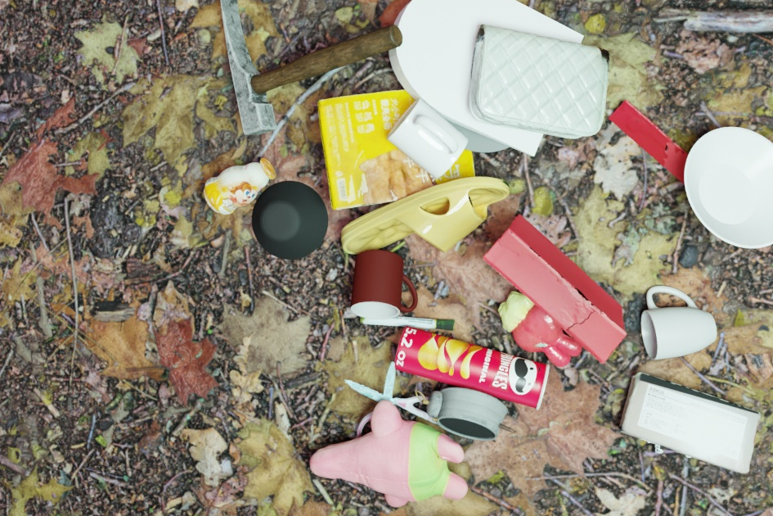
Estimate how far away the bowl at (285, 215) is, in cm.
115.3
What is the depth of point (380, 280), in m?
1.083
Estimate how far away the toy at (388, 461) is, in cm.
111.9
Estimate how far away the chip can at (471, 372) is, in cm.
111.6
